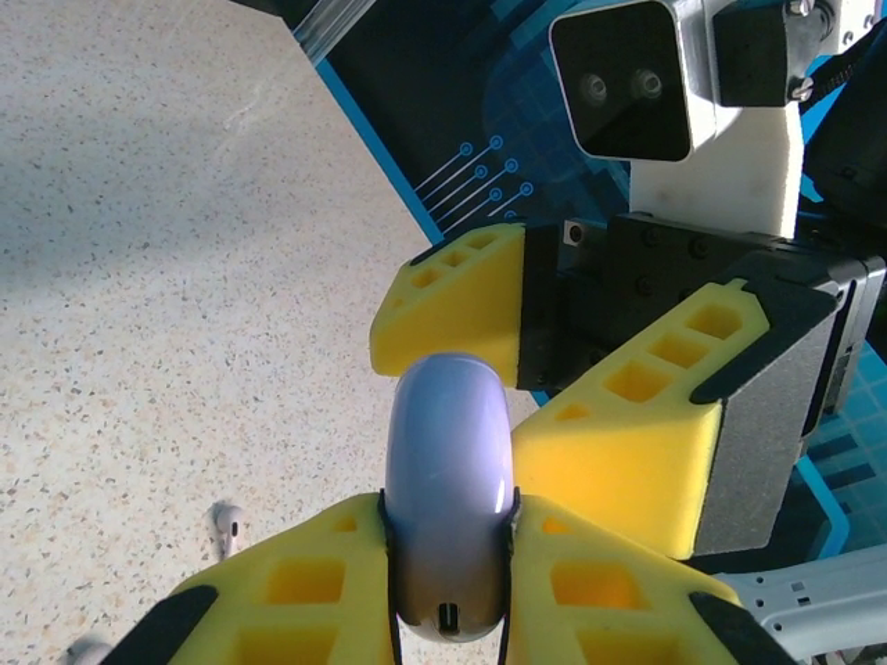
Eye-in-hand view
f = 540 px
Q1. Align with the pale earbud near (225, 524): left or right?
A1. left

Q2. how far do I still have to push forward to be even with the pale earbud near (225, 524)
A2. 153 millimetres

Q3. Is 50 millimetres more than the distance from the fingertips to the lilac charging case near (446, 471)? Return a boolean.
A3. true

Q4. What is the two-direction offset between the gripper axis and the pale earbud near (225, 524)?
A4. left by 129 millimetres, then down by 164 millimetres

